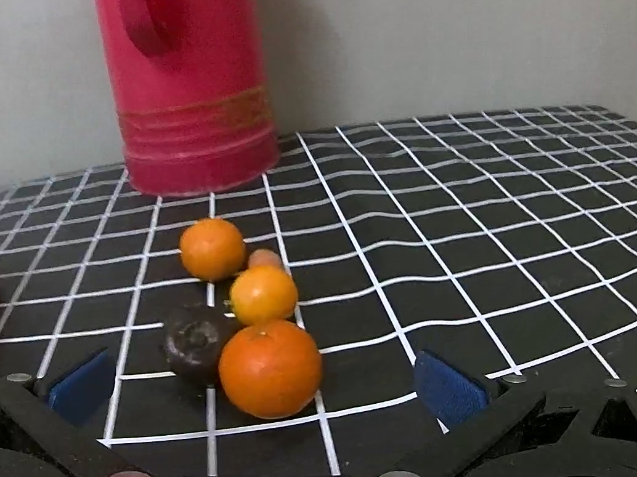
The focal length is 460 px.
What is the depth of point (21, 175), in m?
0.505
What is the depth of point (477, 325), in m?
0.208
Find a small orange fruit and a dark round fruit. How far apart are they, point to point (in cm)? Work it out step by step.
Small orange fruit: at (270, 371), depth ≈ 16.9 cm
Dark round fruit: at (195, 332), depth ≈ 19.7 cm
Difference in the image plane ≈ 3.4 cm
Depth difference = 19.7 - 16.9 = 2.8 cm
Distance = sqrt(difference in the image plane^2 + depth difference^2) = sqrt(3.4^2 + 2.8^2) = 4.4 cm
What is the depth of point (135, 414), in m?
0.188
